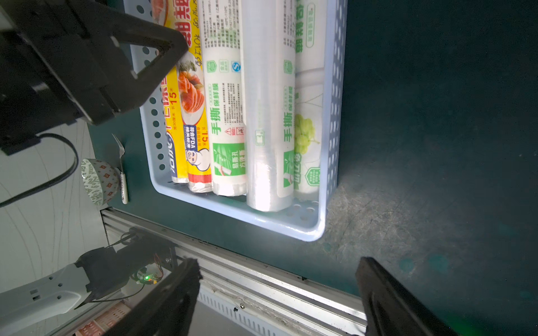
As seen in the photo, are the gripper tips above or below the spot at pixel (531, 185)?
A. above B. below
B
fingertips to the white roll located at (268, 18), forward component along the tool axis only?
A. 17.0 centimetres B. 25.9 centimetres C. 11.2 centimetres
C
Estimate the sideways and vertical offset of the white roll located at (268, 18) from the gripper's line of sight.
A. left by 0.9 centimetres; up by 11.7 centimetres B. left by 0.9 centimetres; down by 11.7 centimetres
A
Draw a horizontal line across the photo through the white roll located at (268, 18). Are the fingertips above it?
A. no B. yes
A
